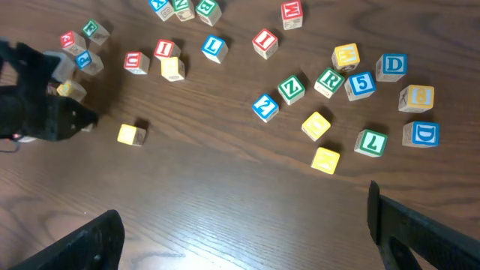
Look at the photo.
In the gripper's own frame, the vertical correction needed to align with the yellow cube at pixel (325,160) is 10 cm down.
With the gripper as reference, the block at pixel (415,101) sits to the right.
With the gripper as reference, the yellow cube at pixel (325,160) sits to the right.
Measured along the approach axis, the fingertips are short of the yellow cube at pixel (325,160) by 22 cm.
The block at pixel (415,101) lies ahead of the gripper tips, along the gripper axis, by 24 cm.
